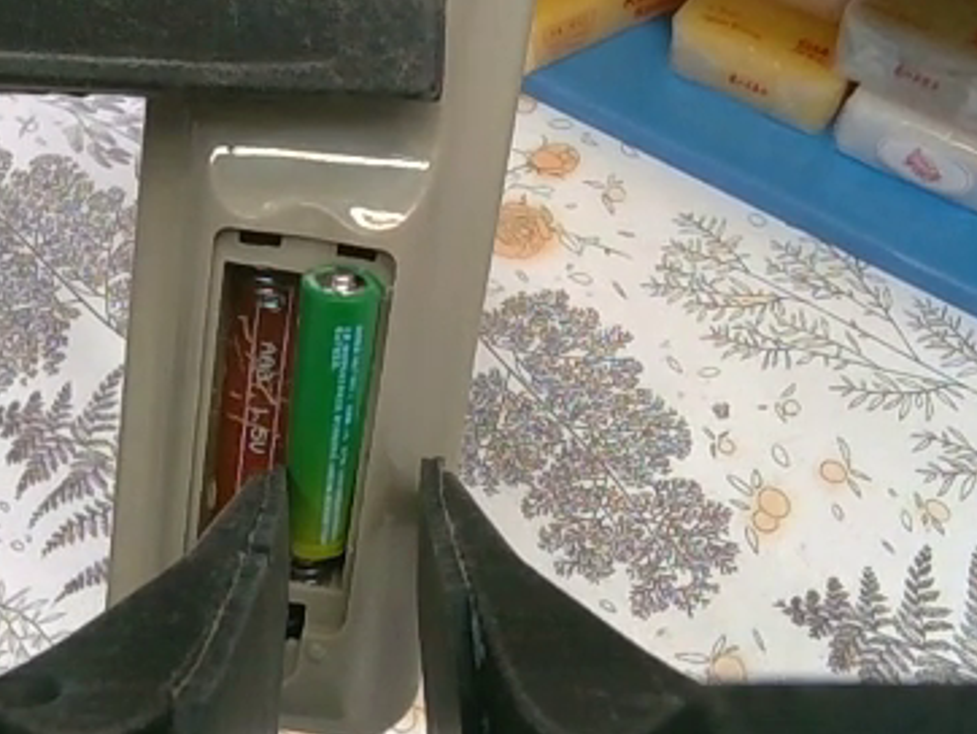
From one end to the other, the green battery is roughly 4 cm.
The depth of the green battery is 13 cm.
